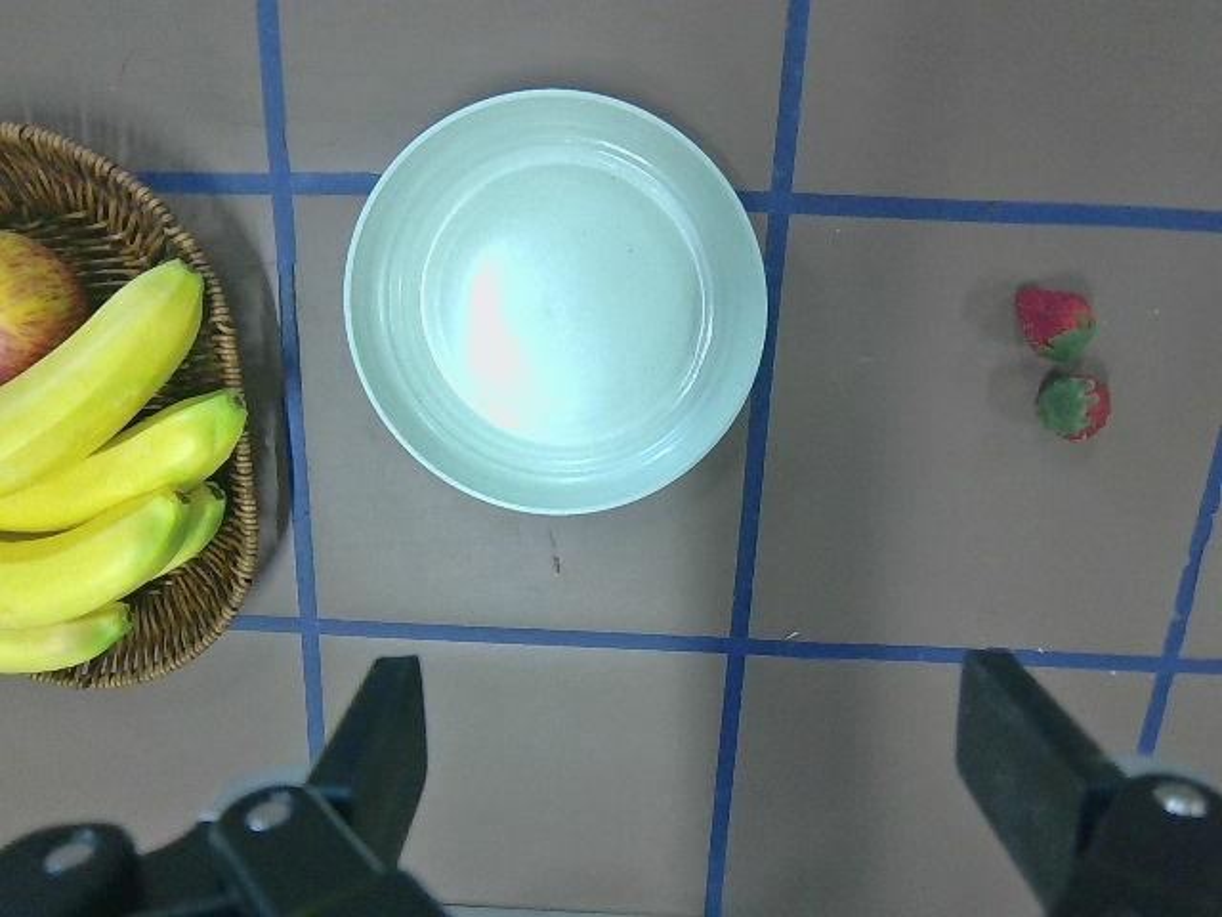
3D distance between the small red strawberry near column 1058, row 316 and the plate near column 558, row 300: 233 mm
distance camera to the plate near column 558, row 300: 433 mm
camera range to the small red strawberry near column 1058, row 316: 410 mm
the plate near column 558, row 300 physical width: 195 mm
